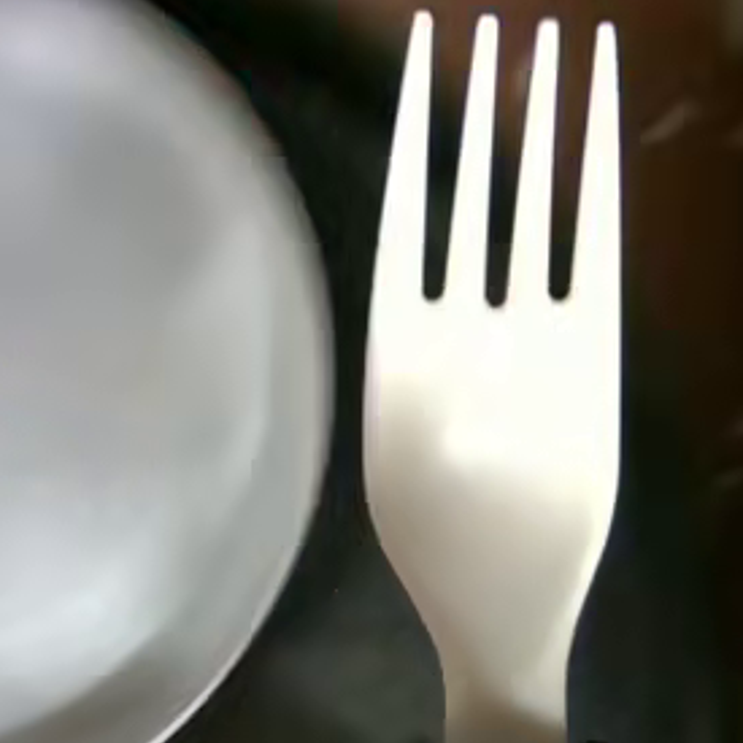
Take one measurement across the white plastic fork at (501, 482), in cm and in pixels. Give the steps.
Physical size ≈ 3.0 cm
Opposite edges: (366, 482), (617, 482)
Apparent size = 617 − 366 = 251 px
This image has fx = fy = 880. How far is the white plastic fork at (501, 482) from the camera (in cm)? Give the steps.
Depth = focal length × physical size / apparent size = 880 × 3.0 / 251 = 10.5 cm
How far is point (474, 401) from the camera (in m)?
0.105
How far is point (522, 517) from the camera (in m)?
0.101
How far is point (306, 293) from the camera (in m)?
0.195
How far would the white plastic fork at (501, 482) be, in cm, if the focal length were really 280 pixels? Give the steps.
Depth = focal length × physical size / apparent size = 280 × 3.0 / 251 = 3.3 cm
